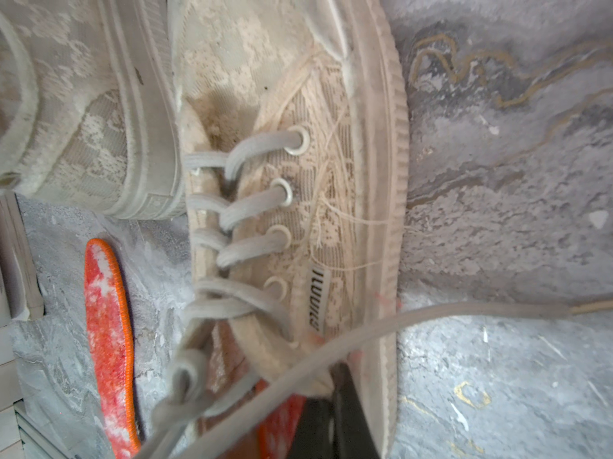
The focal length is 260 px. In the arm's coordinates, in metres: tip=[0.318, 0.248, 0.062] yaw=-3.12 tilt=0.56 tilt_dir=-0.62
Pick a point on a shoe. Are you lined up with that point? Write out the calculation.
Shoe: at (72, 62)
Spot straight below the gripper: (377, 321)
Gap right in the picture: about -0.129 m
Gap up in the picture: about 0.119 m
Picture right, in the arm's axes = (cos(yaw), sin(yaw)) = (cos(-3.12), sin(-3.12)) = (-1.000, -0.022)
Picture up, in the arm's axes = (-sin(yaw), cos(yaw)) = (0.022, -1.000)
Move = gap right * picture right + gap up * picture up = -0.129 * (-1.000, -0.022) + 0.119 * (0.022, -1.000) = (0.132, -0.116) m
New position = tip + move = (0.318, 0.248) + (0.132, -0.116) = (0.450, 0.132) m
Length of the move = sqrt(0.132^2 + (-0.116)^2) = 0.176 m
Lined up (within 0.02 m)? 0.176 >= 0.02, so no
